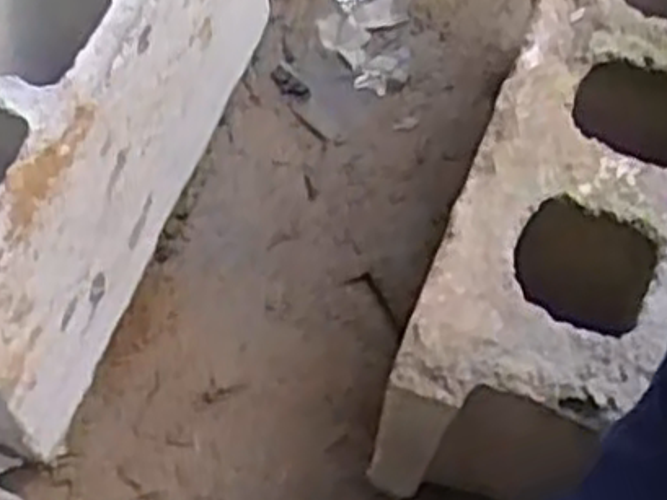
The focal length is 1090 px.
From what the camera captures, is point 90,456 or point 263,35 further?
point 263,35

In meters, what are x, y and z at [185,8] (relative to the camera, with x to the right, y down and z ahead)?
(-0.096, -0.156, 0.693)

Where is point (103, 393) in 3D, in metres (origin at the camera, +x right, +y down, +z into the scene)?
(-0.153, 0.095, 0.726)

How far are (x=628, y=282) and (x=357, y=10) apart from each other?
392 mm

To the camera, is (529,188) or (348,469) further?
(348,469)

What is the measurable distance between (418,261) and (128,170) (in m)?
0.217

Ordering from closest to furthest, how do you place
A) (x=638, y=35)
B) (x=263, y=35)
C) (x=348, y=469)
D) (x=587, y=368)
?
1. (x=587, y=368)
2. (x=638, y=35)
3. (x=348, y=469)
4. (x=263, y=35)

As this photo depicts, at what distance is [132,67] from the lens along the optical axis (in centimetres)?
63.2

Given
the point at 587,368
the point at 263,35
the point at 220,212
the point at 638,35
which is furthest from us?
the point at 263,35

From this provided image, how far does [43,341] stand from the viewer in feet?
2.064

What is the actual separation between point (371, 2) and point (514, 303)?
1.425ft

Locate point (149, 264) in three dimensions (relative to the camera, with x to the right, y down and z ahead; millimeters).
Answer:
(-130, 10, 767)

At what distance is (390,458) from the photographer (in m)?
0.627

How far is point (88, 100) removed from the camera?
0.606 meters

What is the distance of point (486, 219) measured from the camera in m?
0.569

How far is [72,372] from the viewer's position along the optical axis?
2.255 ft

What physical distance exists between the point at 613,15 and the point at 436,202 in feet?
0.705

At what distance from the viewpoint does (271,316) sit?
75.7 centimetres

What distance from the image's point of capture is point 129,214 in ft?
2.332

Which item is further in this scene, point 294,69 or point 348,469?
point 294,69

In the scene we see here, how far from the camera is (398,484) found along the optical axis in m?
0.657

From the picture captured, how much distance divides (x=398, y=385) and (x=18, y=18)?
0.343 metres

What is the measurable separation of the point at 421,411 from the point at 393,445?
0.056 m
